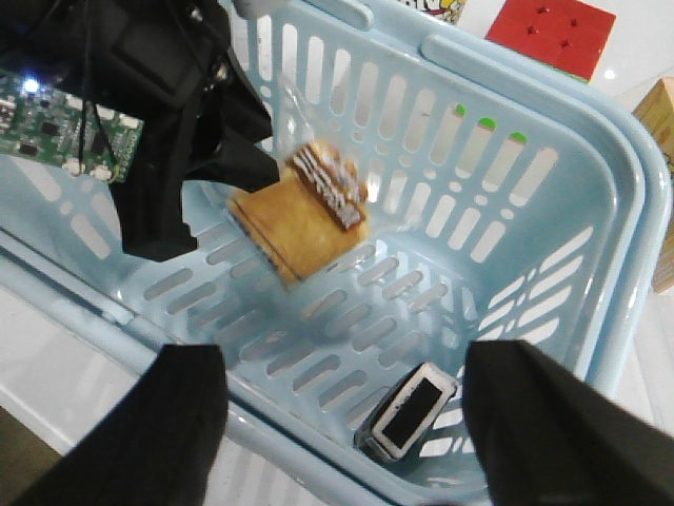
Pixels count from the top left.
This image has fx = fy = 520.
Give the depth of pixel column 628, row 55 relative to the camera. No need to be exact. 0.55 m
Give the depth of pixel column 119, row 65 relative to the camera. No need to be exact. 0.16 m
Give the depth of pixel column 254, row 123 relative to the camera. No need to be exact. 0.27 m
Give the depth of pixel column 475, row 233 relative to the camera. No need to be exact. 0.38 m
